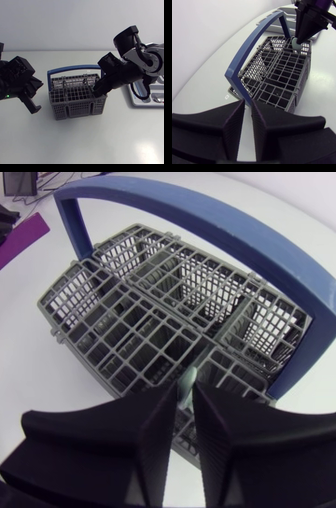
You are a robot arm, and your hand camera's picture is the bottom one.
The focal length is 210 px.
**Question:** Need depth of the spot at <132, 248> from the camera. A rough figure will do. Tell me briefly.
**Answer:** About 205 mm from the camera.

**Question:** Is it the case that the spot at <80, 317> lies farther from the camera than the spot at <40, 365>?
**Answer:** No

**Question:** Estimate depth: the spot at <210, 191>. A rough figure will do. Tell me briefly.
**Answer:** It's about 479 mm away.

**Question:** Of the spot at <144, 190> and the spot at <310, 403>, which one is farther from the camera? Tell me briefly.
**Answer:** That's the spot at <310, 403>.

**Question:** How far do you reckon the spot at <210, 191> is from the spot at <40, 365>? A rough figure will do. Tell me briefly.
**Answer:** About 585 mm apart.

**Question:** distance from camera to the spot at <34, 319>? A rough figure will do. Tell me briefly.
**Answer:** The spot at <34, 319> sits about 332 mm away.

